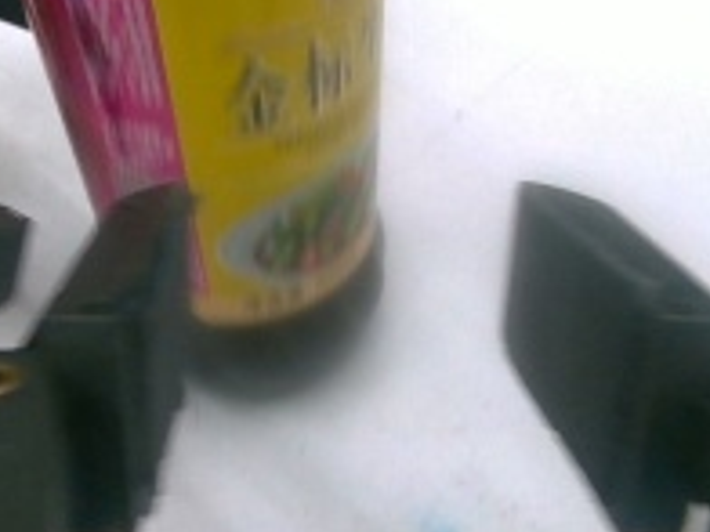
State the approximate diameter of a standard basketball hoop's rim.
About 46 cm (18 inches)
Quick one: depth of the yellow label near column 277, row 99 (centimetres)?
12.4
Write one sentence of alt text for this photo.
A blurry close-up of the lower part of a dark-bottomed container with a yellow and pink label bearing Chinese characters, seen past two dark gripper jaws.
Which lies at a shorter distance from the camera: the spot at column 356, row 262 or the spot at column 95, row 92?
spot at column 95, row 92
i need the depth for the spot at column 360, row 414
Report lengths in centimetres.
18.3
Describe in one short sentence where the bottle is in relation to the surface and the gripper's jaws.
The bottle stands on a white surface, beside the left jaw of the gripper.
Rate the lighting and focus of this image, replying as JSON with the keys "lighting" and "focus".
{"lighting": "bright", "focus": "blurry"}
